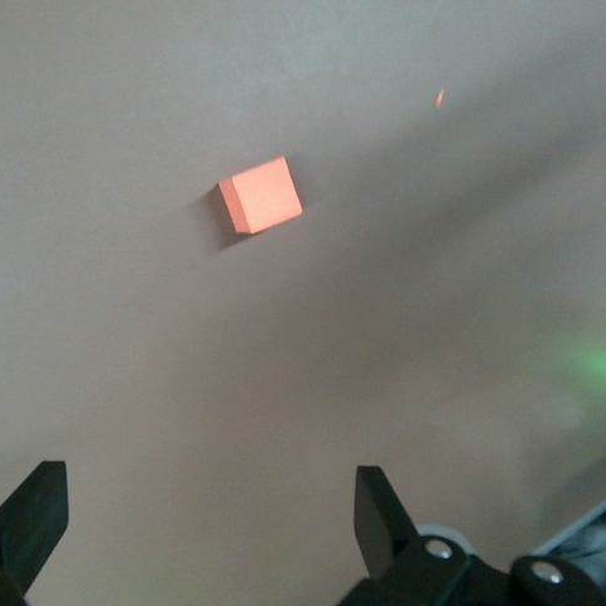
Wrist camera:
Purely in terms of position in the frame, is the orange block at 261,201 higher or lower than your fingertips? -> Higher.
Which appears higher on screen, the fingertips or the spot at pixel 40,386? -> The spot at pixel 40,386.
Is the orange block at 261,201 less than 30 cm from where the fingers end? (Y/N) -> N.
